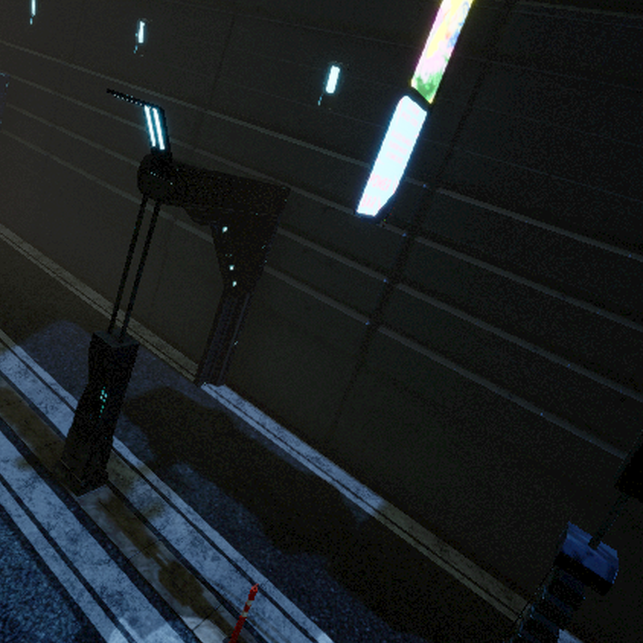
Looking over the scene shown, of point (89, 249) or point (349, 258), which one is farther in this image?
point (89, 249)

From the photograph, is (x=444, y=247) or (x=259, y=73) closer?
(x=444, y=247)

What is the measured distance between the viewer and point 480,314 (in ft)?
29.6

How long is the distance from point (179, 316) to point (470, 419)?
7.46m

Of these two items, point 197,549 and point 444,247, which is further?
point 444,247

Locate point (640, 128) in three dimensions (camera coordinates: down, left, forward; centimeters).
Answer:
(-291, -472, 764)

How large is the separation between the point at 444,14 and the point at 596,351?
5.68 m

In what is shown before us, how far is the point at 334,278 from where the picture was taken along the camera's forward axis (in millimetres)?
10049

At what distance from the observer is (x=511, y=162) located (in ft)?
27.9

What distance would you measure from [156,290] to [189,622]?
8.66 metres

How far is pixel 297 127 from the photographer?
10.3 m

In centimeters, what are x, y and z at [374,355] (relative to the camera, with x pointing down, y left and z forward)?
(64, -98, 983)

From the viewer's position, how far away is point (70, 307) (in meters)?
12.4

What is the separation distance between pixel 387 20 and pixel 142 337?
9145 mm

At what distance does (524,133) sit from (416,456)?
615 centimetres

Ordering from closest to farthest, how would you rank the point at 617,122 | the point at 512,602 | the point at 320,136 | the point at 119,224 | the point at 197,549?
the point at 197,549 < the point at 617,122 < the point at 512,602 < the point at 320,136 < the point at 119,224

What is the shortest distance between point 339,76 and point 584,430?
7.74 metres

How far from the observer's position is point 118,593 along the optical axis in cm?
607

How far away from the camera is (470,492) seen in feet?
31.1

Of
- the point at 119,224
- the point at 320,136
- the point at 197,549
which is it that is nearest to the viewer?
the point at 197,549

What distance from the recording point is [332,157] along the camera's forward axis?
9763mm

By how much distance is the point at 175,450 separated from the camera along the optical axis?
891cm

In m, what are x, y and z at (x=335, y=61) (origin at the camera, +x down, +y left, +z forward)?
(-5.34, -0.27, 9.72)
